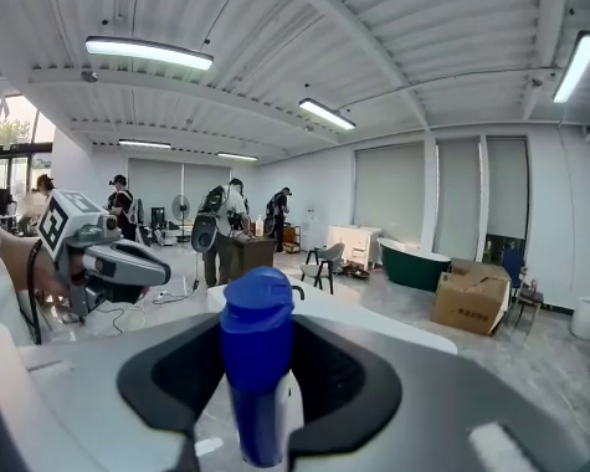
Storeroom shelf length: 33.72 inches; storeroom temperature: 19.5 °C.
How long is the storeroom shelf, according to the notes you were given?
The storeroom shelf is 33.72 inches long.
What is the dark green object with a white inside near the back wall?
A bathtub
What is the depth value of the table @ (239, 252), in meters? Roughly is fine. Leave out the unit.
2.4
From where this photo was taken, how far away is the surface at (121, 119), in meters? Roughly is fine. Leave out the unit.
2.4
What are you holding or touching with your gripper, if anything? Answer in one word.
Bottle
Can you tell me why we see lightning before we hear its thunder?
Light travels much faster than sound, so the flash reaches us first.
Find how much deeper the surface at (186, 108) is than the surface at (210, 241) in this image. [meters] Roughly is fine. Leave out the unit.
0.6
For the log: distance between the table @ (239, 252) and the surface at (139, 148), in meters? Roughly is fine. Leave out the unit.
4.5
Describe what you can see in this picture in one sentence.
A blue-lidded bottle sits between the jaws of a gripper in a bright, white-walled room where several people wearing caps and backpacks are standing at work in the background.
